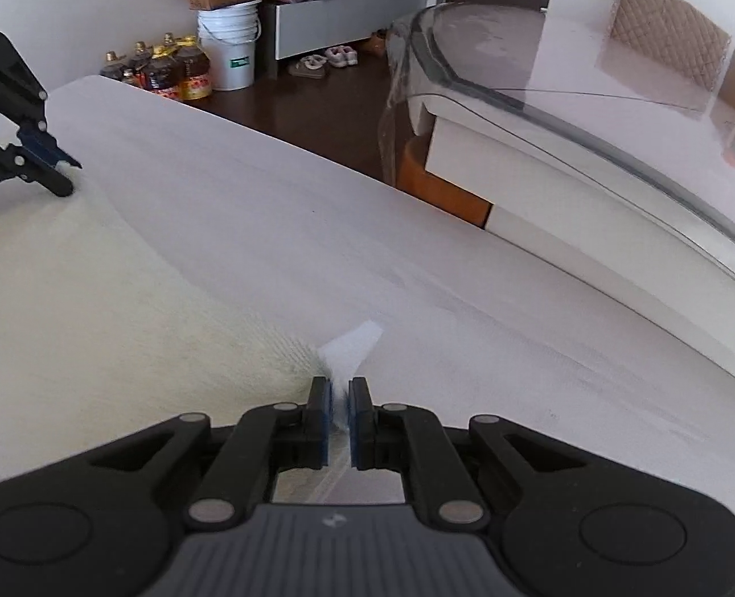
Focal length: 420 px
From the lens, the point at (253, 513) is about 5.5 centimeters away.
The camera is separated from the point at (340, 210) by 27.2 centimeters.
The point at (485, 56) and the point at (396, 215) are 14.2 centimeters apart.
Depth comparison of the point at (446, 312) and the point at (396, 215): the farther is the point at (396, 215).
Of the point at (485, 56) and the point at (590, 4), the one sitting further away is the point at (590, 4).
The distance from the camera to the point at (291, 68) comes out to 202.9 centimeters.
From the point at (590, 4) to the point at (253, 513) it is 174.2 centimeters.
